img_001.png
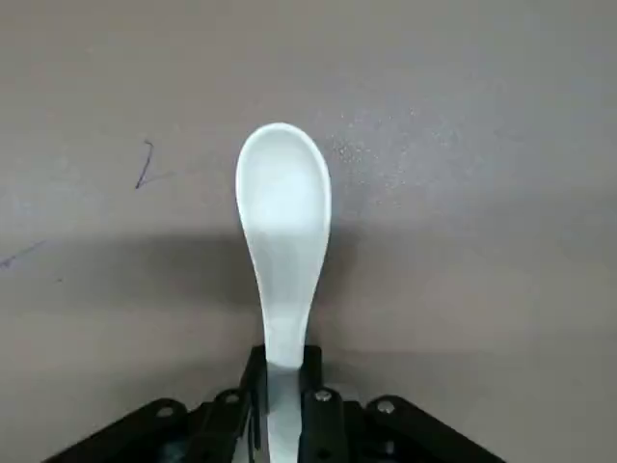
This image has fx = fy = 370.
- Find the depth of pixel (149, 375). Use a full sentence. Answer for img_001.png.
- Measured from the camera, pixel (149, 375) is 156 millimetres away.
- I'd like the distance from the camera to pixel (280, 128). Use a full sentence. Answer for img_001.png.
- Pixel (280, 128) lies at roughly 133 millimetres from the camera.
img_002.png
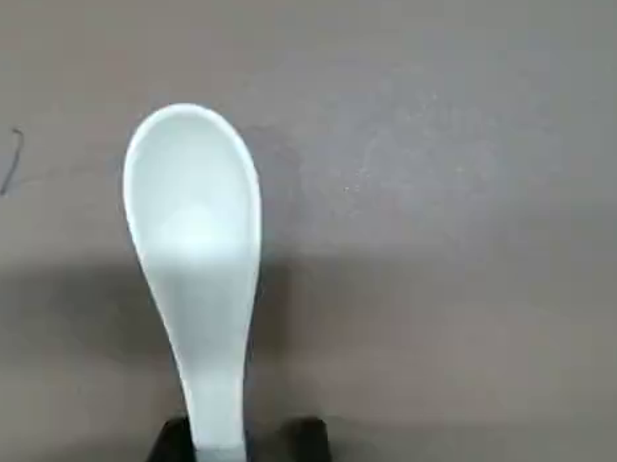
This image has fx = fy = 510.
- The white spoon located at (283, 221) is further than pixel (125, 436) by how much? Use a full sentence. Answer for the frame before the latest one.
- Measured from the camera, the white spoon located at (283, 221) sits behind pixel (125, 436) by 46 millimetres.
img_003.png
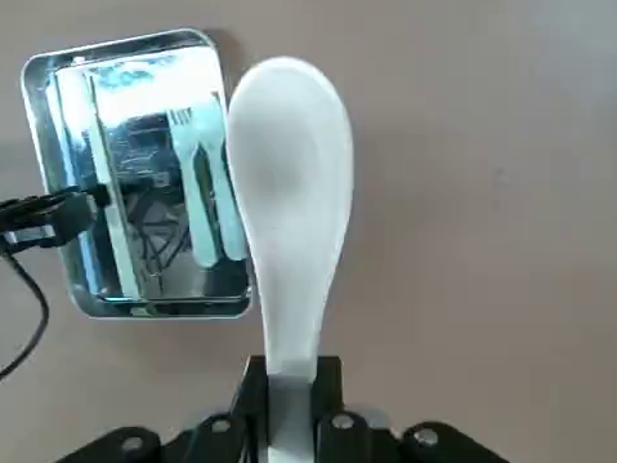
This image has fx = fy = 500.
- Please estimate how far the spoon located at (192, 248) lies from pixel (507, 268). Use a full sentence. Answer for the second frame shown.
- As the crow flies, the spoon located at (192, 248) to pixel (507, 268) is 91 millimetres.
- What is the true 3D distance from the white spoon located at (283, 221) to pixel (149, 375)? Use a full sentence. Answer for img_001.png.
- In the real scene, the white spoon located at (283, 221) and pixel (149, 375) are separated by 88 millimetres, point to point.
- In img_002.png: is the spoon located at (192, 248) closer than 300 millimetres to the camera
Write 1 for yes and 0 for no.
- 1
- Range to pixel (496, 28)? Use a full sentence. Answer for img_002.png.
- The estimated depth of pixel (496, 28) from the camera is 151 millimetres.
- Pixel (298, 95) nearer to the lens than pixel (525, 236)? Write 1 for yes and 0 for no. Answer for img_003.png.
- 1
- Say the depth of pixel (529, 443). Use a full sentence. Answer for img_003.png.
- Measured from the camera, pixel (529, 443) is 460 millimetres away.
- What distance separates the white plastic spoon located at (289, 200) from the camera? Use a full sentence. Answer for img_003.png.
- Measured from the camera, the white plastic spoon located at (289, 200) is 139 millimetres away.
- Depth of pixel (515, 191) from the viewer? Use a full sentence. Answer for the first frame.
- The camera depth at pixel (515, 191) is 146 millimetres.
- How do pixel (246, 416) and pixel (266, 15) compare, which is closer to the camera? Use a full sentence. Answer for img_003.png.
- Out of pixel (246, 416) and pixel (266, 15), closest to the camera is pixel (246, 416).
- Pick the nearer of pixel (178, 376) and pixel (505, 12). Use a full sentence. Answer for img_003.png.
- Of pixel (505, 12) and pixel (178, 376), the one nearer the lens is pixel (505, 12).
